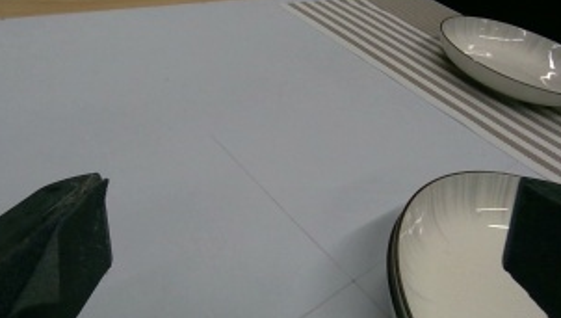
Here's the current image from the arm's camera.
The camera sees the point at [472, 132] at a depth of 361 mm.
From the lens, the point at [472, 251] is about 233 mm away.
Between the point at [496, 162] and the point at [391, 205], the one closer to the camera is the point at [391, 205].
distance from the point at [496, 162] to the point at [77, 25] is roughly 382 mm
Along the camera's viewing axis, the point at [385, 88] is 390 mm out.
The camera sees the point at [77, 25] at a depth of 361 mm.
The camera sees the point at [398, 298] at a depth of 163 mm.
